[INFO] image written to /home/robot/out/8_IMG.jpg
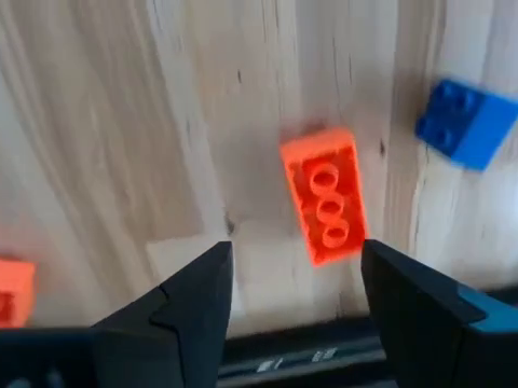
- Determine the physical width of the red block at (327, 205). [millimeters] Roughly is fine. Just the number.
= 32
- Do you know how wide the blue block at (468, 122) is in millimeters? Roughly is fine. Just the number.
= 36
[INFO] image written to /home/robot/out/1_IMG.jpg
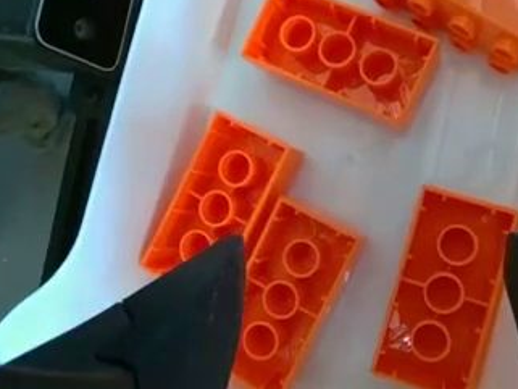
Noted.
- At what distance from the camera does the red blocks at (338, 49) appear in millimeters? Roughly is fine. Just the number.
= 189
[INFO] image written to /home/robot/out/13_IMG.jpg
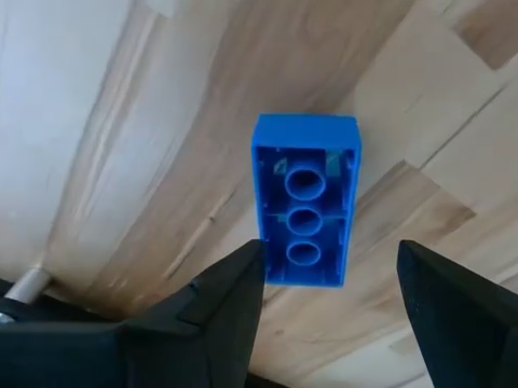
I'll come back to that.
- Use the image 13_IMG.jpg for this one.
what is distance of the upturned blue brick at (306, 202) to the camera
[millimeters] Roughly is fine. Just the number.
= 116
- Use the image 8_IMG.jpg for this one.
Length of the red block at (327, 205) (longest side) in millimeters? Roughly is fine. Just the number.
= 66
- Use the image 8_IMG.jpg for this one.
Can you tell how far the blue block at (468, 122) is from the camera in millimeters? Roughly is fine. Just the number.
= 146
